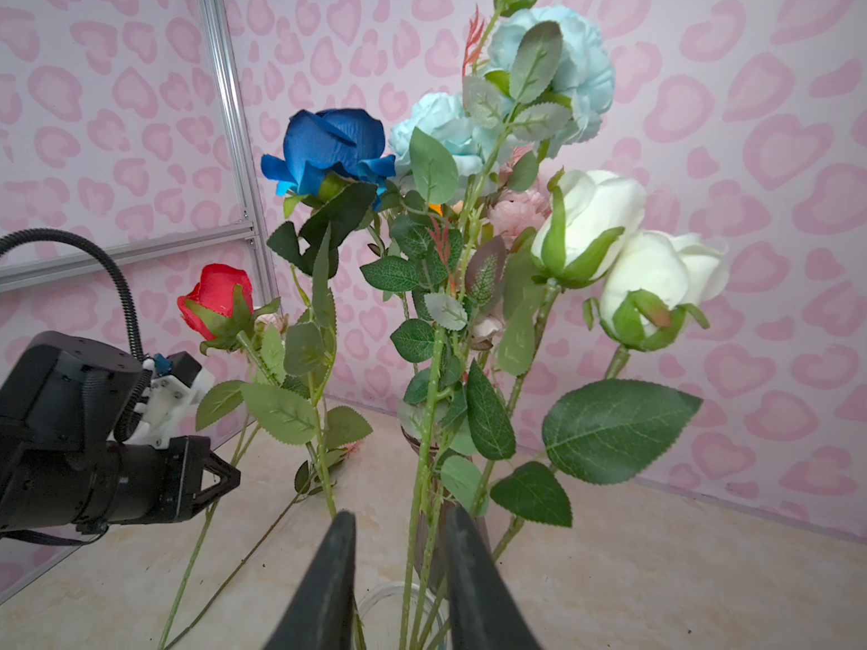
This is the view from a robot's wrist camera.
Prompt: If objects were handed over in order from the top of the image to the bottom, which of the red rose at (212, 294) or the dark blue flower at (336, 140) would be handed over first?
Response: the dark blue flower

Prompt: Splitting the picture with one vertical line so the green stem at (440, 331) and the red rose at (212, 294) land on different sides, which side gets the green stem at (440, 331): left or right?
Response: right

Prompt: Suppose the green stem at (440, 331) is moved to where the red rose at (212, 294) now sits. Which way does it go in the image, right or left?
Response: left

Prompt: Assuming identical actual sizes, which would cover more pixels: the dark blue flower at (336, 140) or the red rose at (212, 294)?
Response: the dark blue flower

